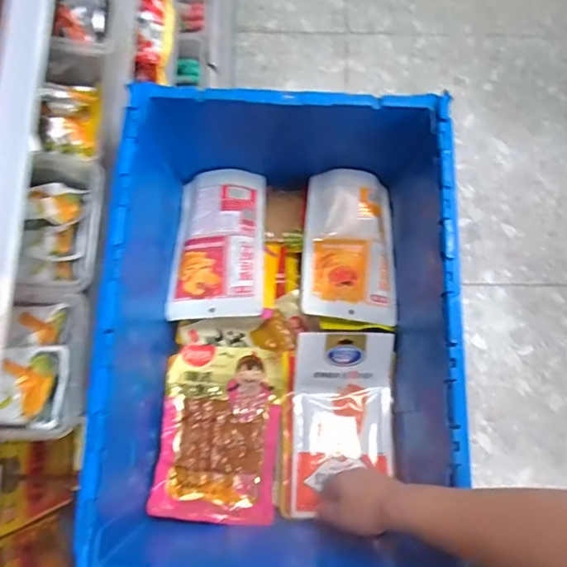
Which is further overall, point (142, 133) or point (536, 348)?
point (536, 348)

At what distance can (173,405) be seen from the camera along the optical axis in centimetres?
75.0

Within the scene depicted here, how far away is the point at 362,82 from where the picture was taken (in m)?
1.48

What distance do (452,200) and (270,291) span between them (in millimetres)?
290

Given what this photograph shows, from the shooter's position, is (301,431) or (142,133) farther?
(301,431)

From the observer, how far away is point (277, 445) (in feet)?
2.44

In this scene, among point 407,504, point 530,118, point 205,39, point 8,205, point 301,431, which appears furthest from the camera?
point 530,118

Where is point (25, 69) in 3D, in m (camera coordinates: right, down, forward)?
(-0.250, -0.207, 0.497)

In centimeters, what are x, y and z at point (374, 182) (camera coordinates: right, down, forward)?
(14.5, -16.2, 82.1)

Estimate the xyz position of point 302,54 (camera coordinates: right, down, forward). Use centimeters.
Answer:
(5.8, -68.1, 153.1)

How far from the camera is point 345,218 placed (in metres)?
0.79

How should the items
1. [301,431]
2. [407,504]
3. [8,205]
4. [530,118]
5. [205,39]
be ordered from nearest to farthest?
1. [8,205]
2. [407,504]
3. [301,431]
4. [205,39]
5. [530,118]

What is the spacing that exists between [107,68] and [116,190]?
0.17 meters

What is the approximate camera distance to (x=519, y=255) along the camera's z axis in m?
1.37

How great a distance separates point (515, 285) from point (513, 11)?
865 millimetres

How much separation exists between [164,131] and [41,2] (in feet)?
0.88

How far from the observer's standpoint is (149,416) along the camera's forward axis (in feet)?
2.43

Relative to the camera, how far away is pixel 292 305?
800 millimetres

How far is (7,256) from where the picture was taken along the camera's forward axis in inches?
18.29

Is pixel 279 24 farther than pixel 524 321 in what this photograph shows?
Yes

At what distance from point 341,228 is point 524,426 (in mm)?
825

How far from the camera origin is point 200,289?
769 mm

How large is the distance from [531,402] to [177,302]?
0.97 meters
